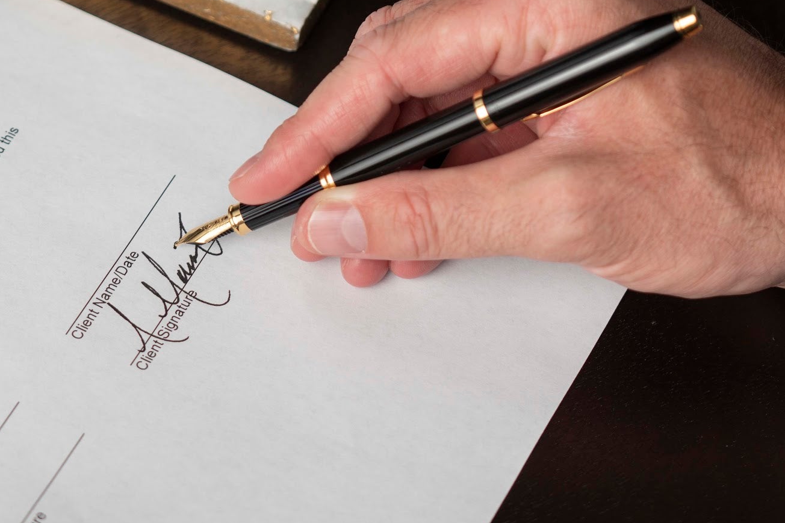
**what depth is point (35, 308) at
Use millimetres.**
324 mm

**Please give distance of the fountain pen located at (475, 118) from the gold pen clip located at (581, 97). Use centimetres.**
2.5 cm

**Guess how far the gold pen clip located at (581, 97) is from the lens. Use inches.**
12.2 in

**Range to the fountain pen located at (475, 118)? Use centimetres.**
30.6 cm

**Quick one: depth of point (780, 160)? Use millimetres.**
325 mm

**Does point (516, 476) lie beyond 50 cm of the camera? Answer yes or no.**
no

